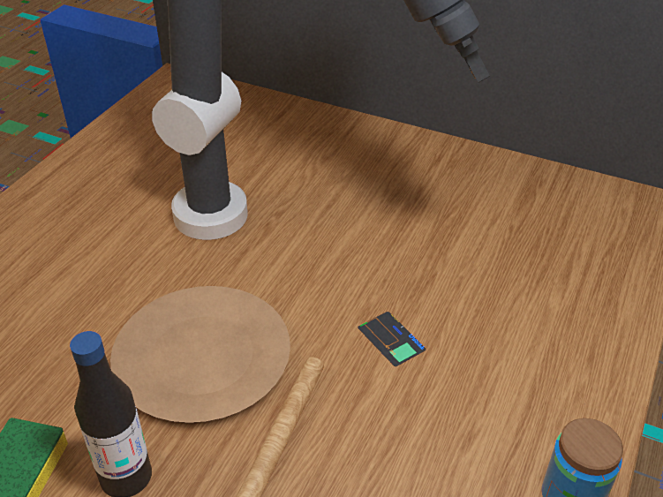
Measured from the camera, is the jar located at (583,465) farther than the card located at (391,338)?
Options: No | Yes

No

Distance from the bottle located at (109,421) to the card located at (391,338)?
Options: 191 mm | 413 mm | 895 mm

413 mm

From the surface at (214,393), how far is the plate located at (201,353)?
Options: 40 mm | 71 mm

71 mm

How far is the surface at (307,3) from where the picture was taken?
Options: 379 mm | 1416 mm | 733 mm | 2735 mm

1416 mm

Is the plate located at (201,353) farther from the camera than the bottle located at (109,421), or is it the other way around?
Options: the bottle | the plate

the plate

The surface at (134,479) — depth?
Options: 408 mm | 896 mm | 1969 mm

896 mm

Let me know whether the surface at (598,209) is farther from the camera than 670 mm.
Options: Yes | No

Yes

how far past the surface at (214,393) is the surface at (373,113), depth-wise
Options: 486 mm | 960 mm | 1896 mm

486 mm

